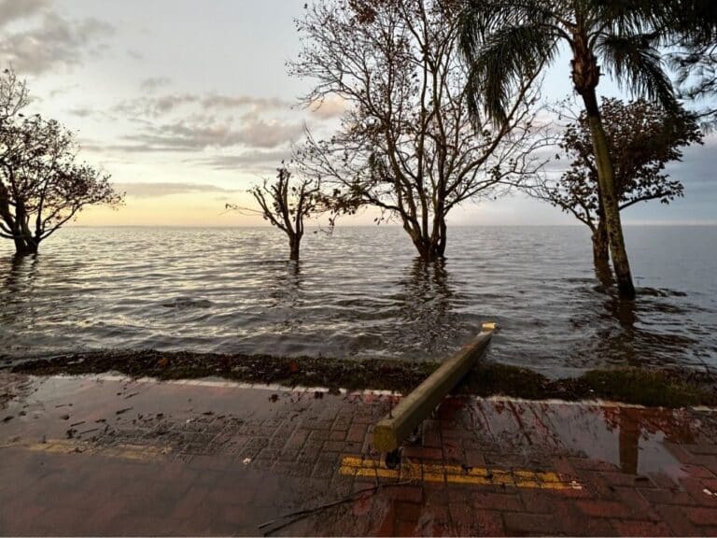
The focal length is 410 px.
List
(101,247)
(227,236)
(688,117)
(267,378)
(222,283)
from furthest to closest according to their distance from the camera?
(227,236), (101,247), (222,283), (688,117), (267,378)

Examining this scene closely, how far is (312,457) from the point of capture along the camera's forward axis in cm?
352

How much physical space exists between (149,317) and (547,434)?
29.2ft

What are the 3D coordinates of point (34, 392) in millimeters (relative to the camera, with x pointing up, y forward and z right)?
(-1473, 4922, -3864)

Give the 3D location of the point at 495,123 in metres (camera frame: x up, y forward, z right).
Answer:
(3.76, 10.70, 3.54)

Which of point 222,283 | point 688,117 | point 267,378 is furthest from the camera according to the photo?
point 222,283

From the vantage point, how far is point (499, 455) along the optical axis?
139 inches

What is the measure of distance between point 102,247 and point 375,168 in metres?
29.0

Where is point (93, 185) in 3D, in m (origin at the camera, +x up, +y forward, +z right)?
(5.72, 28.31, -18.13)

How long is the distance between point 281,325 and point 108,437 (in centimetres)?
535

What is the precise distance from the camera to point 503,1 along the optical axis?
1037 cm

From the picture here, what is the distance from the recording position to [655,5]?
8703 mm

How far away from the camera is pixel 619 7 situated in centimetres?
873

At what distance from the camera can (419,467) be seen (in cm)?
335

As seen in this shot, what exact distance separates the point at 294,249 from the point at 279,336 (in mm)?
17737

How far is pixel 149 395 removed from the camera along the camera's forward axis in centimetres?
484

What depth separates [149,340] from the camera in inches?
307

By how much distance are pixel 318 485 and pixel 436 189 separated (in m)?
19.1

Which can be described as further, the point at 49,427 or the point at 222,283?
the point at 222,283

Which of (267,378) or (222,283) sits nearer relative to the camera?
(267,378)

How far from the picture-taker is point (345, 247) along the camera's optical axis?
39469mm

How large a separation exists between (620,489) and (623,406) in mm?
1702

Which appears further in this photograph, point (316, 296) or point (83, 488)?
point (316, 296)
